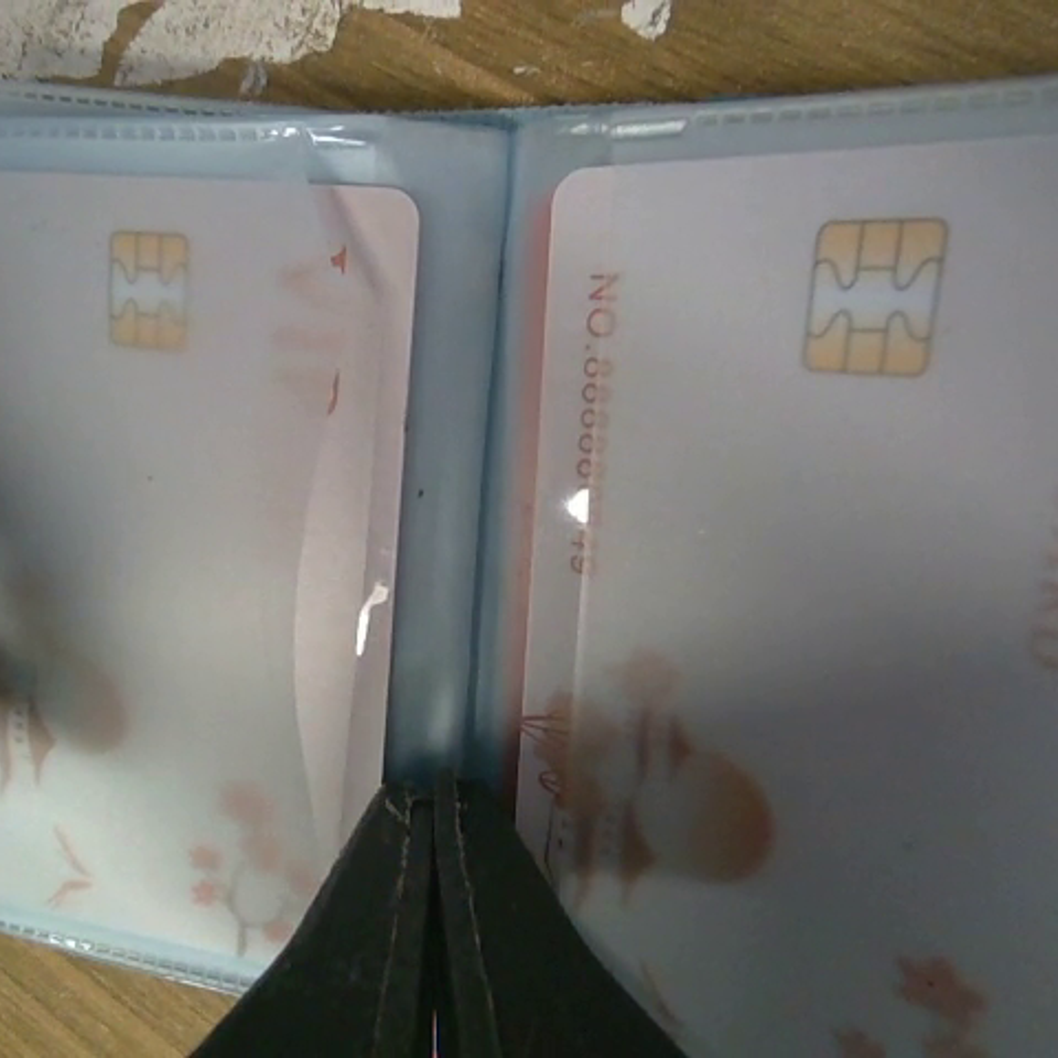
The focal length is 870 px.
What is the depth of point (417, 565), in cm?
8.4
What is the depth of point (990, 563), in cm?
6.4
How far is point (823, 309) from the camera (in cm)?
6.6
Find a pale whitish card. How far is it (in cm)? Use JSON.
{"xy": [170, 358], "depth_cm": 8.6}
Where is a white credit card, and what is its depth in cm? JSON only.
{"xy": [827, 787], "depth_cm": 7.1}
